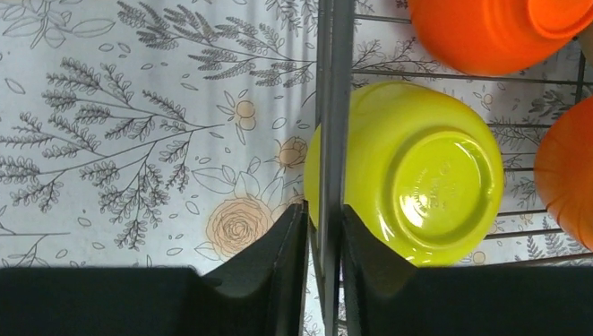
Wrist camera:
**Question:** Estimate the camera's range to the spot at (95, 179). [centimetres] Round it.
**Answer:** 22

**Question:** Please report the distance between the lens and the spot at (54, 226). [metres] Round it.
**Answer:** 0.22

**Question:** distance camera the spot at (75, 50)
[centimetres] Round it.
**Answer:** 21

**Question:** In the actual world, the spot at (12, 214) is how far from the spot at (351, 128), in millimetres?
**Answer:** 181

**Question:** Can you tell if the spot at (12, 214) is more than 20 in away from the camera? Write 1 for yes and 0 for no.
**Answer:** 0

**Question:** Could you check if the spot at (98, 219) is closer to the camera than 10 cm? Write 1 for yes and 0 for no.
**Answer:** 0

